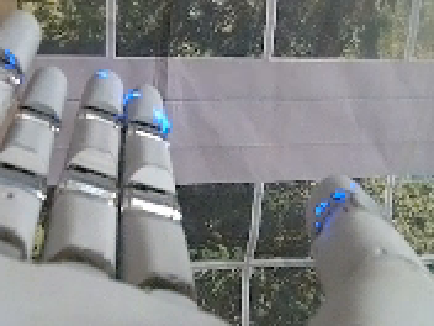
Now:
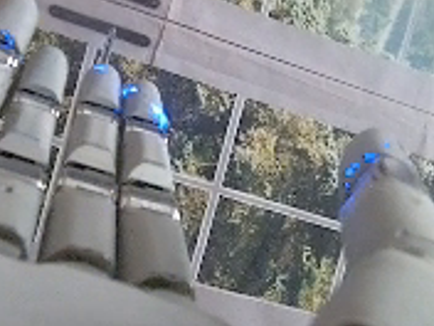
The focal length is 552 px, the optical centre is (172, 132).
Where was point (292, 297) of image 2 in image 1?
[370, 49]
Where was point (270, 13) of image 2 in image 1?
out of view
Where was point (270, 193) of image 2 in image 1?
out of view
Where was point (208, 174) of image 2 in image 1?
out of view
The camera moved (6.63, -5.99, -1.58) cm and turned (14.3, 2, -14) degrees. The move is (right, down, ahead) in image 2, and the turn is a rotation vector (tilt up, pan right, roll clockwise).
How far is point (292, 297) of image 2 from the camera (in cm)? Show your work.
Match in image 1: (370, 49)
Lens distortion: small, but non-square pixels can throw off triangulation
Estimated depth ≈ 71.8 cm
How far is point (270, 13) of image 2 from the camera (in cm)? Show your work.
Match in image 1: out of view, so can't triangulate
Estimated depth ≈ 69.0 cm
